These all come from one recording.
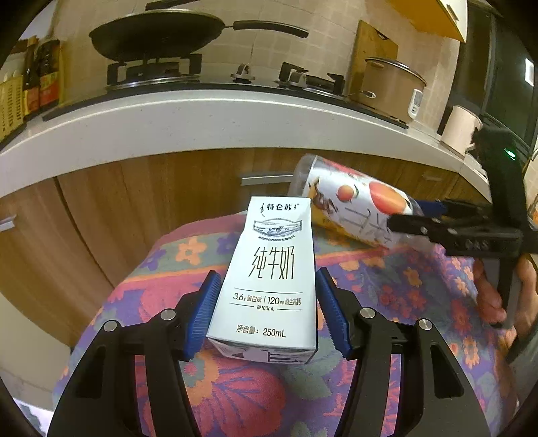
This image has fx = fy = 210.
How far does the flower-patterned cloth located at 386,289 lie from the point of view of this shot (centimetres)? Estimated at 17.3 centimetres.
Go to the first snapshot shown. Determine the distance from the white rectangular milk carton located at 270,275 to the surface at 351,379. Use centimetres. It's about 10.2 centimetres.
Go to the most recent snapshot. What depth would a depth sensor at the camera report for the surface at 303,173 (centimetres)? Approximately 19.2 centimetres.
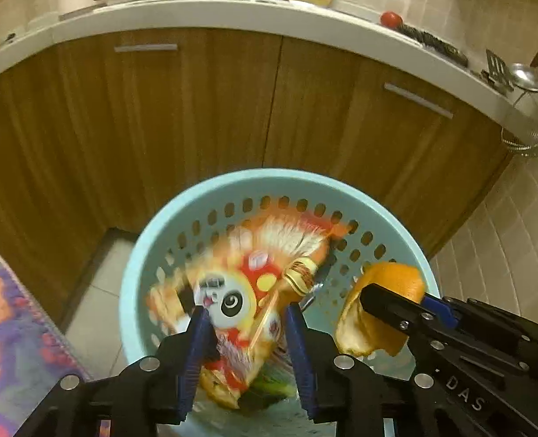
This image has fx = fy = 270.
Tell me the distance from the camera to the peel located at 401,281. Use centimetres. Approximately 15.3 centimetres.
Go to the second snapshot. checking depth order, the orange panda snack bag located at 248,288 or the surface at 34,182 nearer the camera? It's the orange panda snack bag located at 248,288.
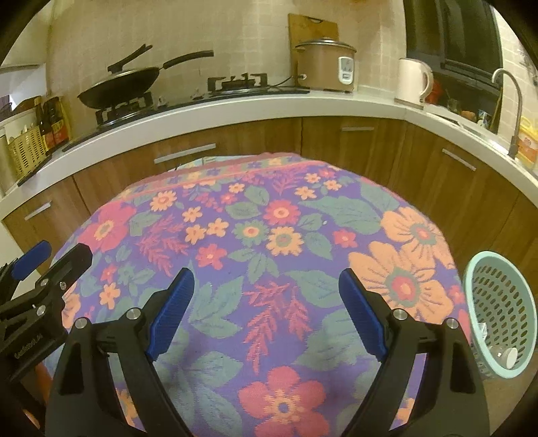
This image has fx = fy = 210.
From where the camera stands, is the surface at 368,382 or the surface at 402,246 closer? The surface at 368,382 is in front.
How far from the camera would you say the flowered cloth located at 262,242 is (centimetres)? Depth: 22.3 centimetres.
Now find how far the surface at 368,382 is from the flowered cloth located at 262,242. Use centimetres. About 17.2 centimetres apart.
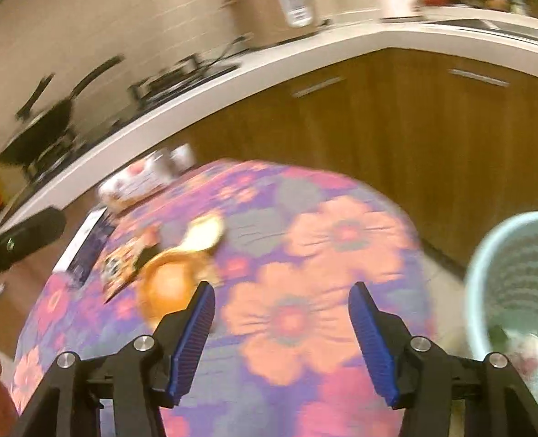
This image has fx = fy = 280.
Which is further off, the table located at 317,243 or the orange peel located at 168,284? It's the table.
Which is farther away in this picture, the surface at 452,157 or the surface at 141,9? I'd go with the surface at 141,9.
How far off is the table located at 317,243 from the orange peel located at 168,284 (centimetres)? They're about 13.7 centimetres apart.
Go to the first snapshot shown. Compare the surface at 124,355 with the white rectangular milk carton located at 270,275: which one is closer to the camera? The surface at 124,355, I think.
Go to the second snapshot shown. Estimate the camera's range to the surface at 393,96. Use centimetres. Approximately 39.9 centimetres.
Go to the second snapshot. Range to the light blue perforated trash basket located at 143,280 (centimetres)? 18.5 centimetres.
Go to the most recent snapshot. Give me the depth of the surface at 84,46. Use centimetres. About 71.2 centimetres.
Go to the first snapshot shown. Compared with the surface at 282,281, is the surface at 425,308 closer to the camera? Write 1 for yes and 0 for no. 0
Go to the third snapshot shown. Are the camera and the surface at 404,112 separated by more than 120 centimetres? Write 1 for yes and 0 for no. 0
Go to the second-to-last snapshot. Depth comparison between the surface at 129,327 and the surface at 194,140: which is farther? The surface at 194,140 is further.
